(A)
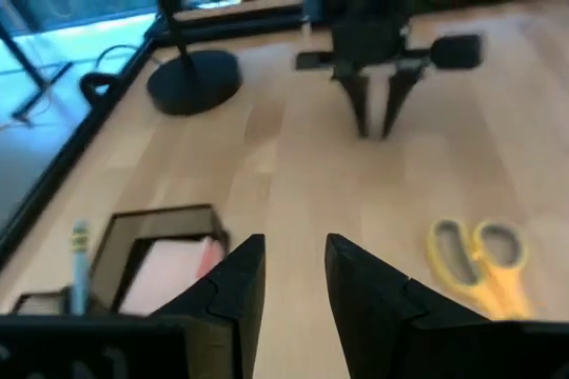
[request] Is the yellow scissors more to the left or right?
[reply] Right.
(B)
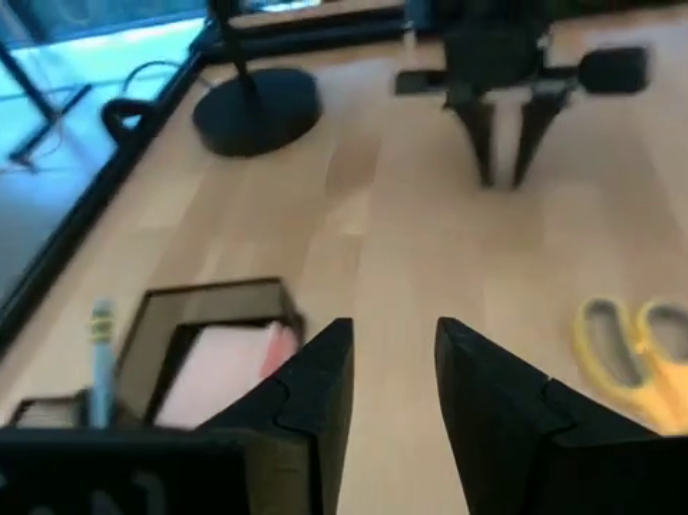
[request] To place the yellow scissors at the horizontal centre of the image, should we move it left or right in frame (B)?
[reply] Left.
